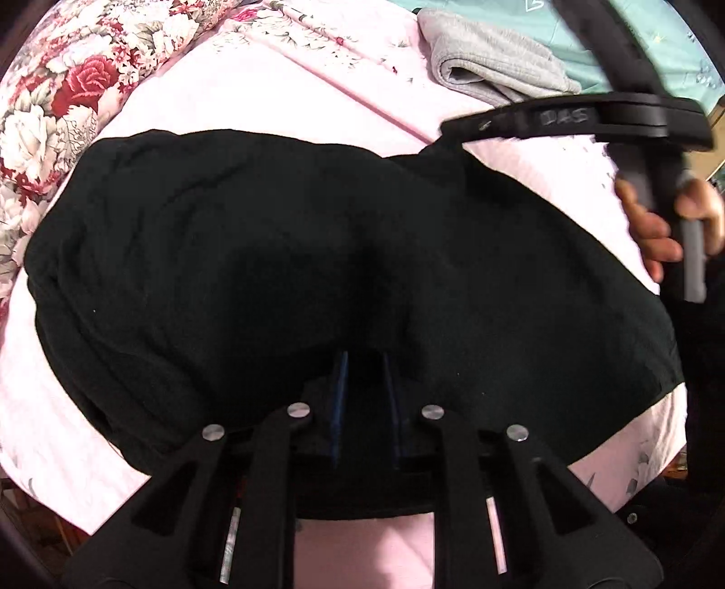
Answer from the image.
### How far off is the surface at (x=237, y=312) from whoever took this picture? Use cm. Answer in a sentence.
The camera sees the surface at (x=237, y=312) at a depth of 11.8 centimeters.

### Is the pants located at (x=273, y=254) further away from the camera than the pink bed sheet located at (x=273, y=90)?
No

### How far is the surface at (x=315, y=350) from where the picture was taken? Use cm. Answer in a sentence.
The z-distance from the camera to the surface at (x=315, y=350) is 12.1 centimeters.

### Report the point-to-point distance between the pink bed sheet located at (x=273, y=90) and the pants located at (x=273, y=254). Use cm. Answer in a sentence.
The distance separating the pink bed sheet located at (x=273, y=90) and the pants located at (x=273, y=254) is roughly 18.4 centimeters.

### Give the depth of the surface at (x=546, y=154) relative to the camera. Use cm. Answer in a sentence.
The photo places the surface at (x=546, y=154) at a depth of 27.5 centimeters.

### From this vantage point, how far off is the surface at (x=233, y=279)? Use cm. Answer in a sentence.
The estimated depth of the surface at (x=233, y=279) from the camera is 12.2 centimeters.

### From where this photo was taken, how far away is the surface at (x=341, y=215)? Use cm. Answer in a sentence.
The distance between the camera and the surface at (x=341, y=215) comes out to 14.5 centimeters.

### What's the depth of the surface at (x=463, y=485) in this frame? Use cm. Answer in a sentence.
The camera depth at the surface at (x=463, y=485) is 4.8 centimeters.

